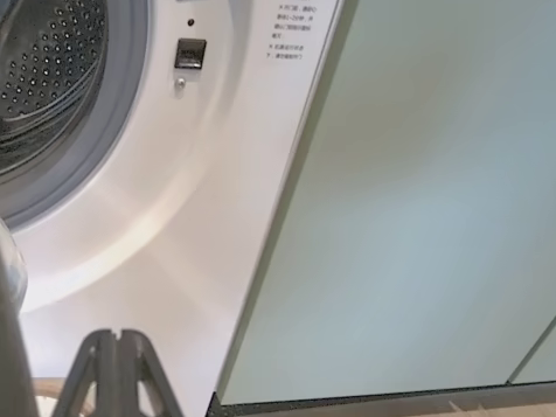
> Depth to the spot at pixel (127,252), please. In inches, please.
19.3
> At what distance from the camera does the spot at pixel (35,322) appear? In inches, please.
19.7
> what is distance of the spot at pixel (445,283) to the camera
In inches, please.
26.4
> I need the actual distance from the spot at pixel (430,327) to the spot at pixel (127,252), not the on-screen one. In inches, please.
15.2
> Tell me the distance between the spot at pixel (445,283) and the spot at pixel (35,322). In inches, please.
17.0
